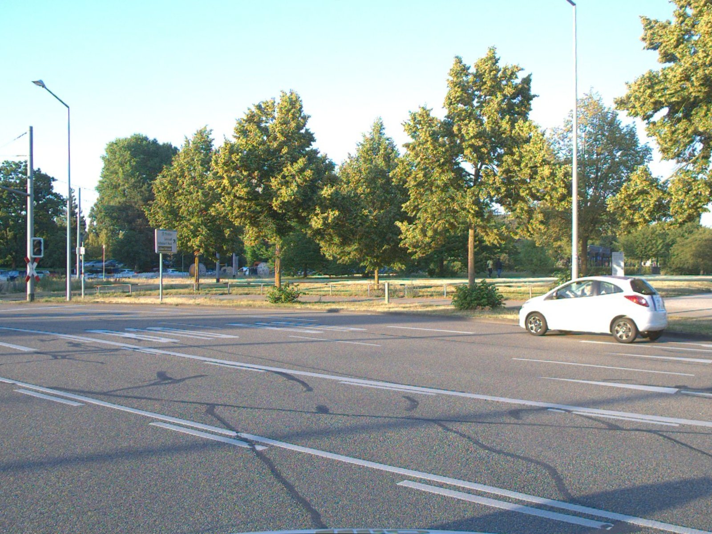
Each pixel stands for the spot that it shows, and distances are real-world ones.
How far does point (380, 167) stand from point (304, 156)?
659cm

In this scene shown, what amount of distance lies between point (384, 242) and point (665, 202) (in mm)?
17923

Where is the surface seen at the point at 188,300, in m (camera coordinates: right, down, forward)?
(-8.66, 1.62, 36.81)

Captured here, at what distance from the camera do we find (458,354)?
45.0 feet

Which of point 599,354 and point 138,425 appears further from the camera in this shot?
point 599,354

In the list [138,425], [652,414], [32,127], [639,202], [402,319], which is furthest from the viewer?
[32,127]

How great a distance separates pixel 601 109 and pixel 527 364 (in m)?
23.7

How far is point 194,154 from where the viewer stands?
44.0 m

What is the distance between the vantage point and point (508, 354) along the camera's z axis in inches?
540

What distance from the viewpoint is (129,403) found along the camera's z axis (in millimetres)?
8196

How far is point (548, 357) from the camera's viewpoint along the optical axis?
13.5m

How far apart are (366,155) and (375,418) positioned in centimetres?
3295

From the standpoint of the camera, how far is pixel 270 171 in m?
32.8

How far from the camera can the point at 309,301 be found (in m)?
34.2

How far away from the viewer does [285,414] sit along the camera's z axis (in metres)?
7.81

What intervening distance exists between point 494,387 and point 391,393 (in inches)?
64.3

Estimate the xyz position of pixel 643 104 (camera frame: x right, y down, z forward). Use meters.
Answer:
(8.59, -4.64, 21.70)

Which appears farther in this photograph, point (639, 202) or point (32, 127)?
point (32, 127)

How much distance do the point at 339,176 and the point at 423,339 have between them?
77.9 feet

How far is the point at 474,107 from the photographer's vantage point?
27.0 m

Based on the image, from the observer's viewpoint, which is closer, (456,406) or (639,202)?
(456,406)

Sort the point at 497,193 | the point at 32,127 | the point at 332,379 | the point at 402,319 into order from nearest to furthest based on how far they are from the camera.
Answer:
the point at 332,379 → the point at 402,319 → the point at 497,193 → the point at 32,127

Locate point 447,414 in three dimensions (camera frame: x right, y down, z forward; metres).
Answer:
(1.01, 1.54, 7.97)
